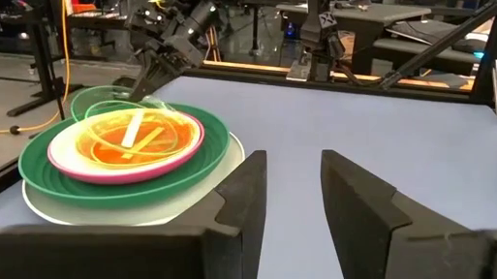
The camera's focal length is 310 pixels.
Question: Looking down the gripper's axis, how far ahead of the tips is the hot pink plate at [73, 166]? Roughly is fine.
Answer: 0.22m

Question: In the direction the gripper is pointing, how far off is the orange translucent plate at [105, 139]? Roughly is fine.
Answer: 0.30m

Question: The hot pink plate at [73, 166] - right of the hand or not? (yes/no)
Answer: no

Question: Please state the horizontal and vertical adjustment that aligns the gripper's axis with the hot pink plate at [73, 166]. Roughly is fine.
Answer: 0.23m left, 0.13m down

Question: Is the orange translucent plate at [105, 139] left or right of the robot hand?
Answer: left

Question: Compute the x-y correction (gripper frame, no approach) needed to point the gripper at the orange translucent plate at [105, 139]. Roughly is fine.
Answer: 0.23m left, 0.14m down

